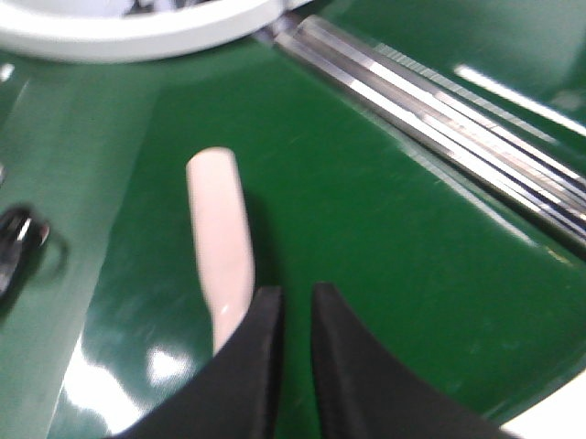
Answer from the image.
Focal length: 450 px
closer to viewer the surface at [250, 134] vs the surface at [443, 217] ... The surface at [443, 217].
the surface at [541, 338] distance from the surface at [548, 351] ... 1.2 cm.
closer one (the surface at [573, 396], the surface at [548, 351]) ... The surface at [573, 396].
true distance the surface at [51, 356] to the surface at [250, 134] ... 27.2 cm.
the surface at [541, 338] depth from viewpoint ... 34.2 cm.
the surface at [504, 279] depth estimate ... 37.2 cm.
